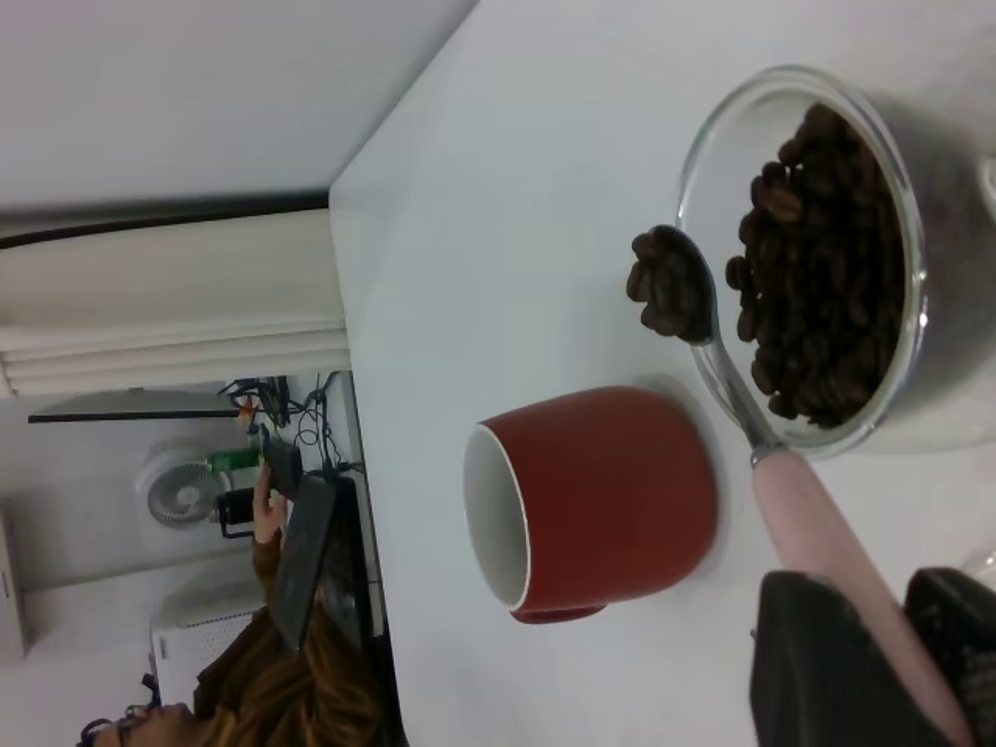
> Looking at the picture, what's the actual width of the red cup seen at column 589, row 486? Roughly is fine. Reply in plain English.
From the image, the width of the red cup seen at column 589, row 486 is estimated at 110 mm.
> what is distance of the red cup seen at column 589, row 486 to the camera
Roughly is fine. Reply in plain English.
Seen from the camera, the red cup seen at column 589, row 486 lies at a depth of 366 mm.
